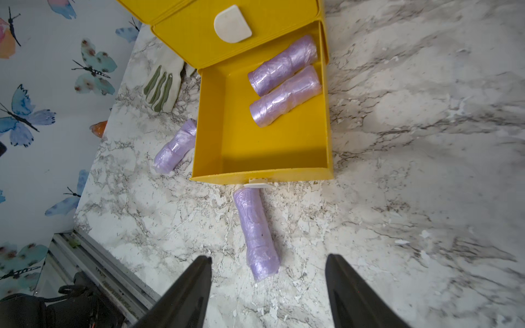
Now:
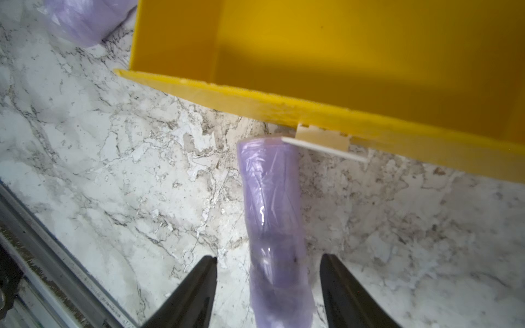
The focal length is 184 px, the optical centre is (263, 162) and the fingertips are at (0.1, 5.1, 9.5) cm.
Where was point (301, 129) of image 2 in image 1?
[250, 180]
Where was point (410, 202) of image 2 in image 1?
[309, 199]
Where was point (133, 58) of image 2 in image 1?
[192, 173]
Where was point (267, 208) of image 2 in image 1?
[246, 216]
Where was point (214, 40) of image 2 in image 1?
[220, 156]
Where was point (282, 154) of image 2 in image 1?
[248, 192]
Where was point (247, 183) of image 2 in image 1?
[238, 209]
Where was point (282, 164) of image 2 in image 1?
[250, 196]
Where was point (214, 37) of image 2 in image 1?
[220, 154]
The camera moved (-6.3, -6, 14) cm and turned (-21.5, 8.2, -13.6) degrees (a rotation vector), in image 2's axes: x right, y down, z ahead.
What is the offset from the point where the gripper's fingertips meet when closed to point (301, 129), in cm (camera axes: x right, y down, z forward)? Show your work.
Same point in image 1: (250, 180)
Lens distortion: small
Corrected for the turn = (250, 180) rotated by (21.5, -8.2, 13.6) degrees = (226, 103)
Parallax in x = 226 - 301 = -75 px
Pixels from centre = 226 - 263 = -37 px
Depth = (focal length * move right - pixels from centre * move ahead) / parallax = (184 * (-6.3) - (-37) * 14) / (-75) = (-1159.2 - (-518)) / (-75) = -641.2 / (-75) = 8.5 cm
Right of the camera = (x - centre x) * depth / focal length = (301 - 263) * 8.5 / 184 = 1.8 cm
Down from the camera = (y - centre y) * depth / focal length = (129 - 162) * 8.5 / 184 = -1.5 cm
Offset = (right, down, depth) - fingertips = (1.8, -1.5, 8.5) - (0.1, 5.1, 9.5) = (1.7, -6.6, -1.0) cm
Would the fingertips close on that exact spot? no
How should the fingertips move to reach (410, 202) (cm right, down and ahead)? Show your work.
Same point in image 1: (309, 199)
Lens distortion: small
Corrected for the turn = (309, 199) rotated by (21.5, -8.2, 13.6) degrees = (280, 136)
Parallax in x = 280 - 410 = -130 px
Pixels from centre = 280 - 263 = 17 px
Depth = (focal length * move right - pixels from centre * move ahead) / parallax = (184 * (-6.3) - 17 * 14) / (-130) = (-1159.2 - 238) / (-130) = -1397.2 / (-130) = 10.7 cm
Right of the camera = (x - centre x) * depth / focal length = (410 - 263) * 10.7 / 184 = 8.5 cm
Down from the camera = (y - centre y) * depth / focal length = (202 - 162) * 10.7 / 184 = 2.3 cm
Offset = (right, down, depth) - fingertips = (8.5, 2.3, 10.7) - (0.1, 5.1, 9.5) = (8.4, -2.8, 1.2) cm
Would the fingertips close on that exact spot? no
